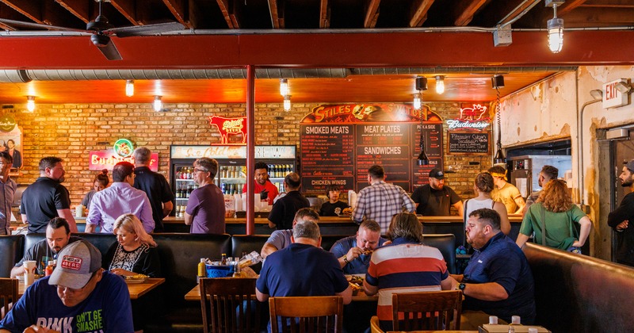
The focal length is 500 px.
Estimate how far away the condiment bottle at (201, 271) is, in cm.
393.9
